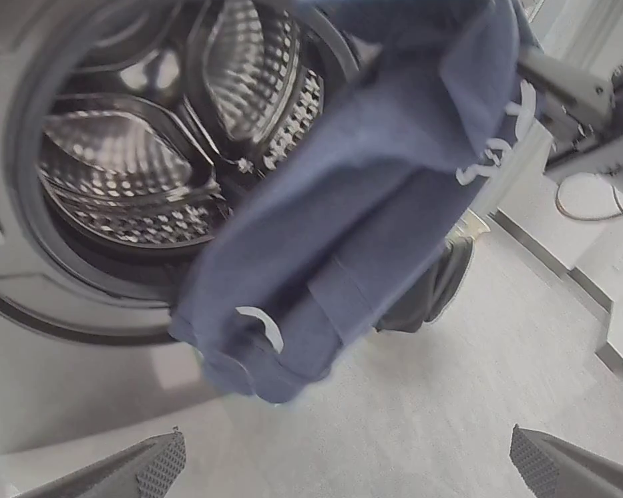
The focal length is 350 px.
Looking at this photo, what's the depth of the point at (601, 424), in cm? 95.4 centimetres
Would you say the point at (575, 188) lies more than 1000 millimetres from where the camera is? yes
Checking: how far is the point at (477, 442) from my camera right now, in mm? 725 millimetres
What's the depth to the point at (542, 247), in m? 2.027 metres
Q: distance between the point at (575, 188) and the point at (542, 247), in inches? 17.7 inches
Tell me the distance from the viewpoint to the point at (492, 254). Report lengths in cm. 179.8 centimetres
